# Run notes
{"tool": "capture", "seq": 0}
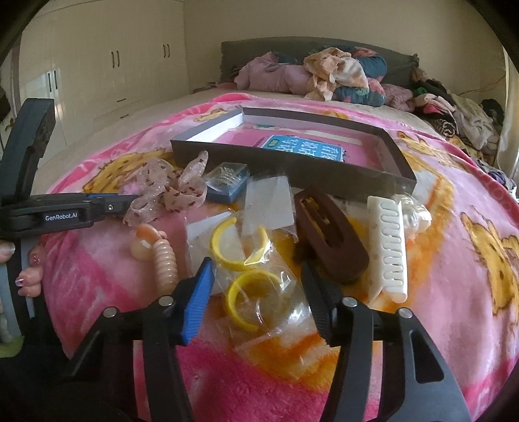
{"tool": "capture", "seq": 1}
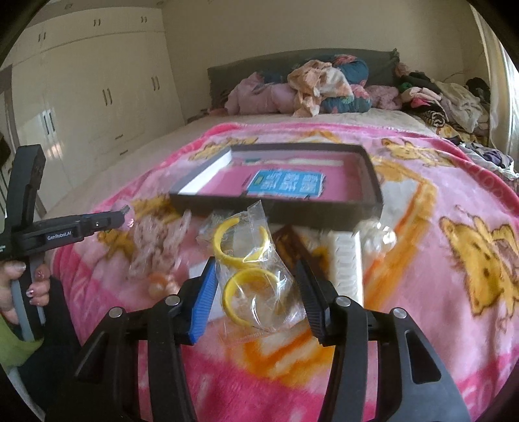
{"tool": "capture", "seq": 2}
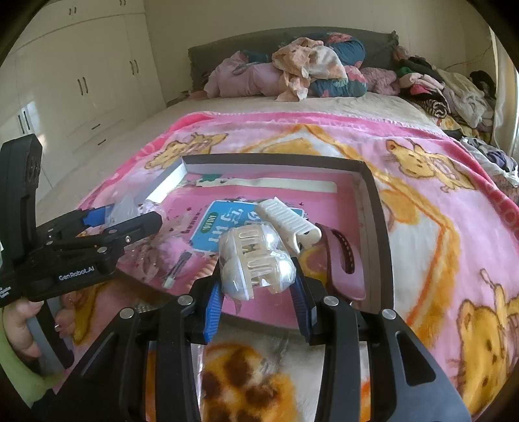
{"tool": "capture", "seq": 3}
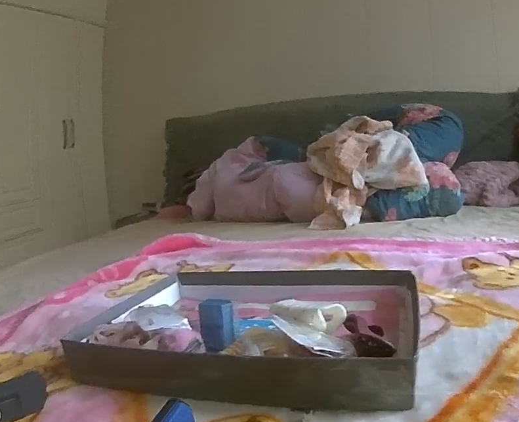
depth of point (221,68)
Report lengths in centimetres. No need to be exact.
260 cm
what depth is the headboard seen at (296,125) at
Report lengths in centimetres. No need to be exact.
224 cm
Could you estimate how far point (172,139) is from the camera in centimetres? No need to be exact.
258 cm
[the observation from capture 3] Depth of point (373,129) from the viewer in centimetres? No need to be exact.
136 cm
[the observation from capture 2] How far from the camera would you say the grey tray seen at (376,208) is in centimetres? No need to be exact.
18 cm
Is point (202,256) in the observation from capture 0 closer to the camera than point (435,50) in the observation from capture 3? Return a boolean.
True
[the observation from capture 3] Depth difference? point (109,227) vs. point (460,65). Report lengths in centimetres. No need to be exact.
104 cm
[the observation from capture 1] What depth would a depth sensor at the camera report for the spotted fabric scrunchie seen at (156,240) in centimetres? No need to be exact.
22 cm
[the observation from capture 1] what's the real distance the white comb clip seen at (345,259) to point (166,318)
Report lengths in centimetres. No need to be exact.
13 cm
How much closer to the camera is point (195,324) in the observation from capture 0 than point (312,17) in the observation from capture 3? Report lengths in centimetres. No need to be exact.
228 cm
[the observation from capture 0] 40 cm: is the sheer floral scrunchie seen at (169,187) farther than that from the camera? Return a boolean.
False
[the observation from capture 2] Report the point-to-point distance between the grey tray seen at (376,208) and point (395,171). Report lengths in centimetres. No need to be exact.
16 cm
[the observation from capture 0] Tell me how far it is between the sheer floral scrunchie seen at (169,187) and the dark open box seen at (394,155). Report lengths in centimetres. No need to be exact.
29 cm
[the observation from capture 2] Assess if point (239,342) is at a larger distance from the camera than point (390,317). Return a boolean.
True
